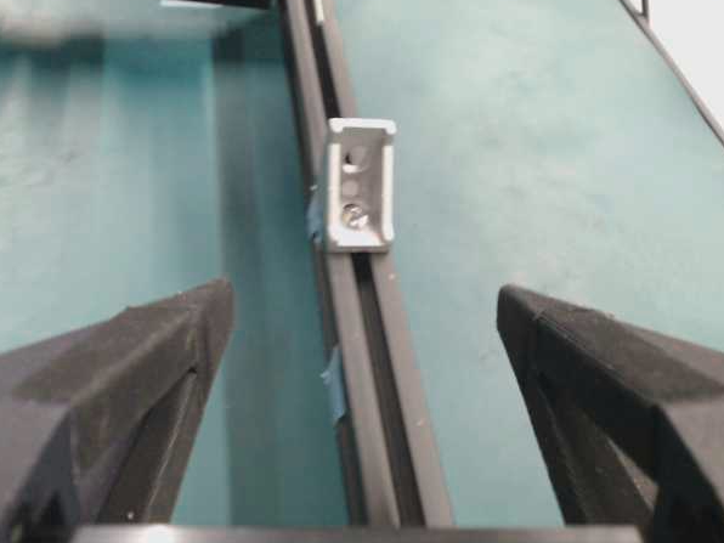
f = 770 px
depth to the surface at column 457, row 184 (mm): 307
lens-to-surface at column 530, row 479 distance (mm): 223
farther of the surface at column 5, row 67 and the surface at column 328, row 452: surface at column 5, row 67
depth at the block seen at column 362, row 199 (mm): 231
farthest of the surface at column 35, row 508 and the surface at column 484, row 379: surface at column 484, row 379
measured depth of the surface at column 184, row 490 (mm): 202
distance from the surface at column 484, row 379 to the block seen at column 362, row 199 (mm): 69
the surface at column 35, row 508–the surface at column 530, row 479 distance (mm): 164
